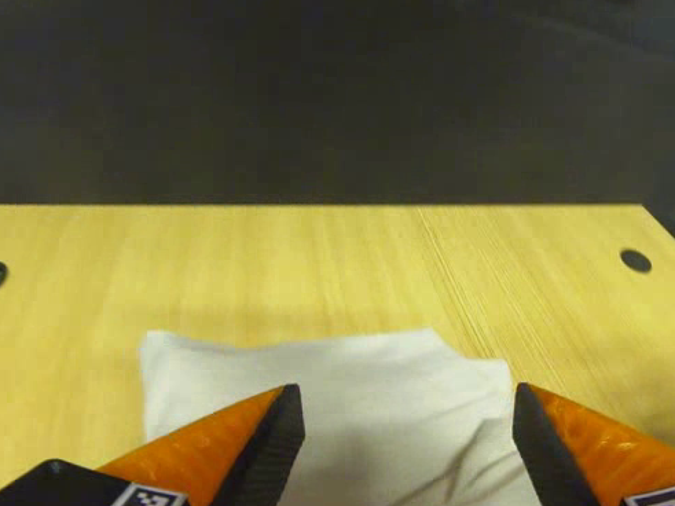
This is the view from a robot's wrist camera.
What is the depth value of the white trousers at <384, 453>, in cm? 29.1 cm
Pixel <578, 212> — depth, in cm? 55.4 cm
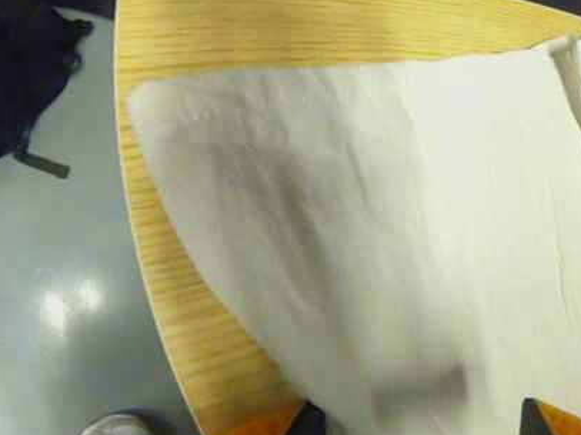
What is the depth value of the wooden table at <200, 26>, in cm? 15.3 cm
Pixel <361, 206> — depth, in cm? 16.8 cm
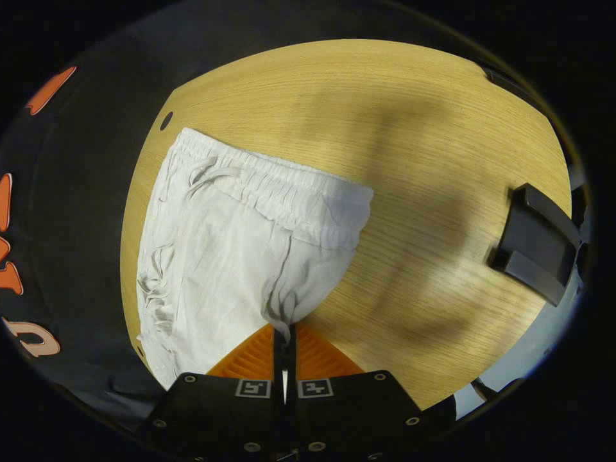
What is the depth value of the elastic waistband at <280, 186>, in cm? 15.2 cm
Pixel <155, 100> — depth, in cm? 31.9 cm
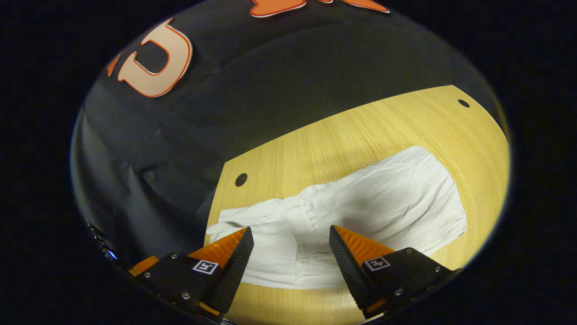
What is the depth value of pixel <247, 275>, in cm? 23.0 cm
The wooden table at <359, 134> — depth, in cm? 36.0 cm
